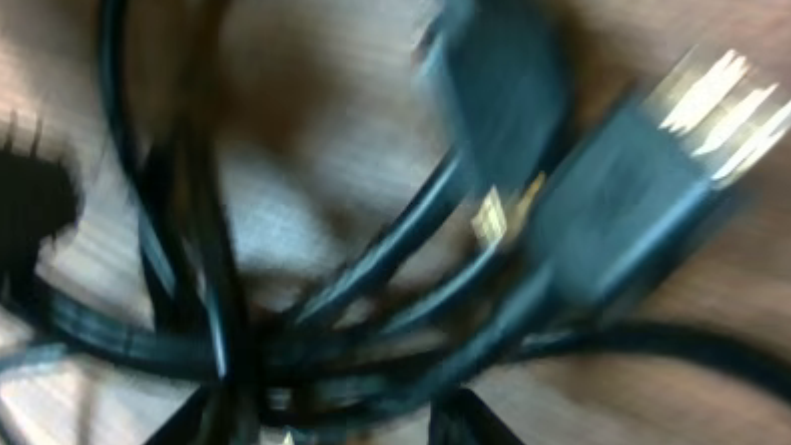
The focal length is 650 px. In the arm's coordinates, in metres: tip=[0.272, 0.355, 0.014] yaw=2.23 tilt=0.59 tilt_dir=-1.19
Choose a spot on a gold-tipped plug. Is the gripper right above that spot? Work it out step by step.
Gold-tipped plug: at (727, 111)
Spot straight below the gripper: (394, 364)
Error right in the picture ≈ 0.041 m
Error up in the picture ≈ 0.047 m
Picture right, in the arm's axes = (cos(yaw), sin(yaw)) = (cos(2.23), sin(2.23)) = (-0.612, 0.790)
Picture up, in the arm's axes = (-sin(yaw), cos(yaw)) = (-0.790, -0.612)
Move = error right × picture right + error up × picture up = 0.041 × (-0.612, 0.790) + 0.047 × (-0.790, -0.612) = (-0.062, 0.004) m
Target = tip + move = (0.272, 0.355) + (-0.062, 0.004) = (0.210, 0.359) m
Distance to move = √((-0.062)² + 0.004²) = 0.062 m
Lined up (within 0.02 m)? 0.062 ≥ 0.02, so no
